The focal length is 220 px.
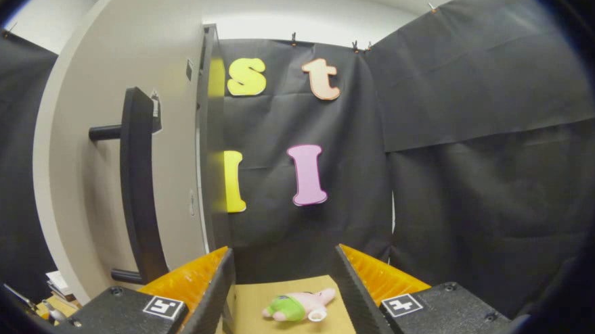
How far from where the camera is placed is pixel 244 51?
101.7cm

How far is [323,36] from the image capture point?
1.12 m

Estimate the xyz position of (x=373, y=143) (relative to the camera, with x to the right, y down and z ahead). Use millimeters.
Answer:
(397, -135, 1064)

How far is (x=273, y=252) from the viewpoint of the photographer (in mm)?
940

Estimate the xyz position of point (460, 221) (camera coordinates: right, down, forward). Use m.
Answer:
(0.707, 0.261, 0.708)

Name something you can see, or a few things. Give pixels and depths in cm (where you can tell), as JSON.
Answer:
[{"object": "open cabinet door", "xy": [112, 147]}, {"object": "plush toy", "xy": [300, 307], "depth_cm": 55.4}]

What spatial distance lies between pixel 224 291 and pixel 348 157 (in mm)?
987

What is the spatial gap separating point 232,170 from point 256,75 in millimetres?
568

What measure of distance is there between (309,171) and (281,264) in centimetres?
52.3

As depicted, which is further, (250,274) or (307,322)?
(250,274)

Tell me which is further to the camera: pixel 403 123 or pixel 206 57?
pixel 403 123

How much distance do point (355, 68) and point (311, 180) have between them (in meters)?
0.77

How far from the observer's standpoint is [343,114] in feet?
3.45

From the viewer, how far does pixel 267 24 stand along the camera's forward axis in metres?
1.05

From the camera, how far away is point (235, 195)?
933 mm

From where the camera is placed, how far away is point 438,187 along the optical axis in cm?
80.5

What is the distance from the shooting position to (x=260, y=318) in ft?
2.05
